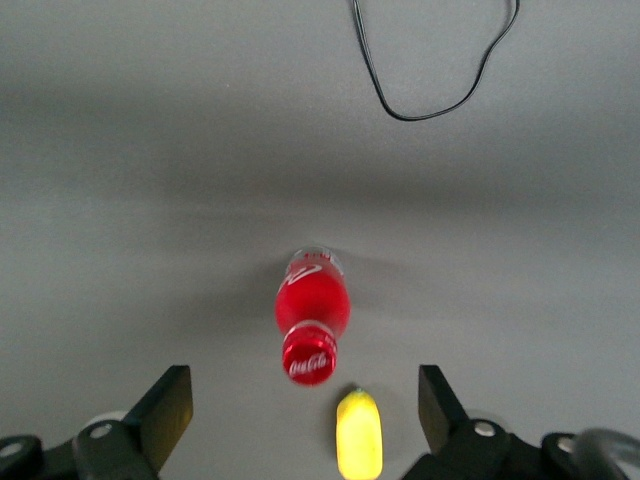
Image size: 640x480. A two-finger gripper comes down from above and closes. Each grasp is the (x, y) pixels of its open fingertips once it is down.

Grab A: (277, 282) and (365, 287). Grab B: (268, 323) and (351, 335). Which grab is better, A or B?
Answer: B

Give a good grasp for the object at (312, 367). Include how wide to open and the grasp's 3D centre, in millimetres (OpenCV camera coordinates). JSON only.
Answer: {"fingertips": [[265, 335], [352, 337]], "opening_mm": 50, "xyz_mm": [-9, 55, 221]}

